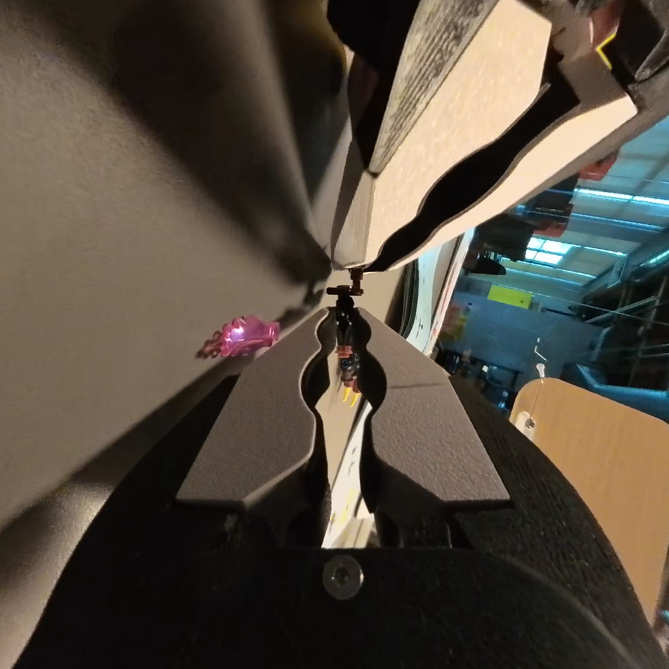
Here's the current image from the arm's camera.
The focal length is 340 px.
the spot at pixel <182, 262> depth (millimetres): 82
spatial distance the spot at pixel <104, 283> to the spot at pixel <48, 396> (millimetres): 23
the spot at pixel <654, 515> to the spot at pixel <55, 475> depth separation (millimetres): 359
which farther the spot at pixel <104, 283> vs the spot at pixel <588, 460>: spot at pixel <588, 460>
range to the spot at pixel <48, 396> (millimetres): 65
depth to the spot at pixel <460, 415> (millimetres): 81
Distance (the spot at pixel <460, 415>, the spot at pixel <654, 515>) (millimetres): 567
